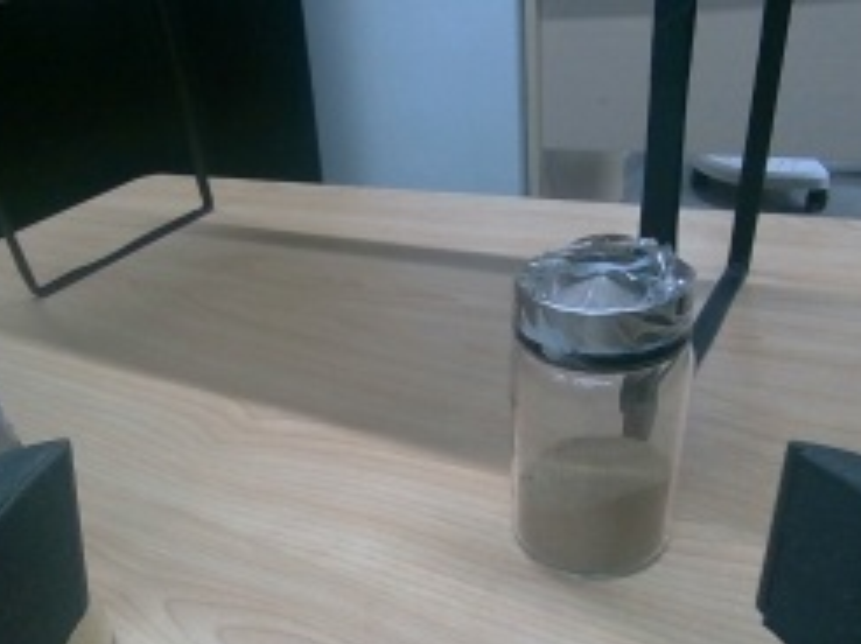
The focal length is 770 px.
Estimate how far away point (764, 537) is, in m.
0.315
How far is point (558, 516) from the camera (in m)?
0.300
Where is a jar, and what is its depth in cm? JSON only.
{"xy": [603, 292], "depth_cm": 25.6}
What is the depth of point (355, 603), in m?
0.320
